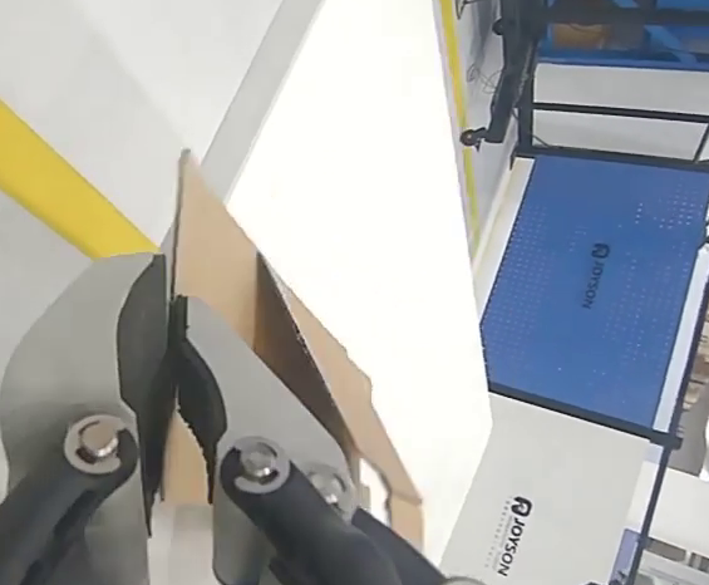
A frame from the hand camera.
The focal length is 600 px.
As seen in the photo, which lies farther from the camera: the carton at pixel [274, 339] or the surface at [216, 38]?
surface at [216, 38]
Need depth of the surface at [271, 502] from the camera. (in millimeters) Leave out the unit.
82
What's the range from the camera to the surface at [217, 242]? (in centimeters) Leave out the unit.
15.2
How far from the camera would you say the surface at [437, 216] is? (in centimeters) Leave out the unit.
39.2
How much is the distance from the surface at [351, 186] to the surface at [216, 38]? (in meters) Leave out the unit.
1.000
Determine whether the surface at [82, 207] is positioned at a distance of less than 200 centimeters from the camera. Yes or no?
yes
